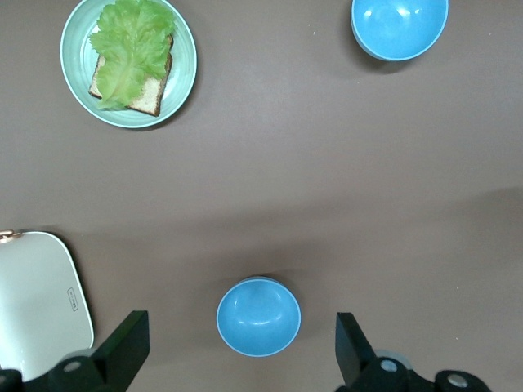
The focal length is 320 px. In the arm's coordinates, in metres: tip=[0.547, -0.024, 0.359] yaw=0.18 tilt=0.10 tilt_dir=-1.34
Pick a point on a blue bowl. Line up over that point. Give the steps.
Blue bowl: pixel (258, 314)
Where the gripper would land: (256, 196)
Gap right in the image ≈ -0.001 m
Gap up in the image ≈ -0.204 m
Image right, in the arm's axes = (cos(yaw), sin(yaw)) = (cos(0.18), sin(0.18)) = (0.984, 0.179)
Image up, in the arm's axes = (-sin(yaw), cos(yaw)) = (-0.179, 0.984)
Move = gap right × image right + gap up × image up = -0.001 × (0.984, 0.179) + (-0.204) × (-0.179, 0.984) = (0.036, -0.201) m
Goal = tip + move = (0.547, -0.024) + (0.036, -0.201) = (0.583, -0.225) m
Length of the move = √(0.036² + (-0.201)²) = 0.204 m
Lined up already (within 0.02 m)? 0.204 ≥ 0.02, so no
